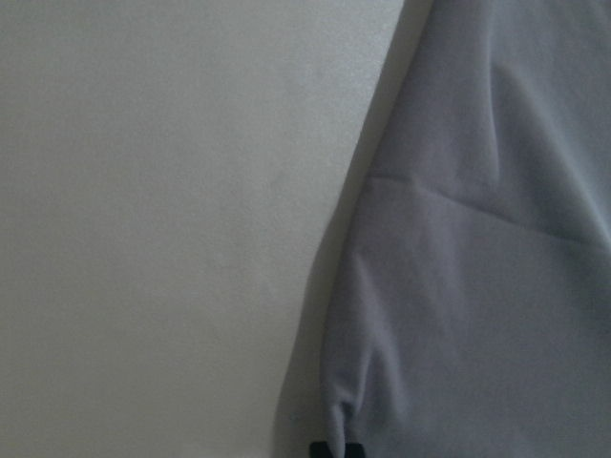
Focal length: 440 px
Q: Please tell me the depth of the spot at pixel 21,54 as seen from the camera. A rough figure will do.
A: 13 centimeters
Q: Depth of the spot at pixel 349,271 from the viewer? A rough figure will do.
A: 16 centimeters
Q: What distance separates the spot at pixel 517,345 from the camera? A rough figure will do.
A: 19 centimeters
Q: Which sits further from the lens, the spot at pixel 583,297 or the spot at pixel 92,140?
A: the spot at pixel 583,297
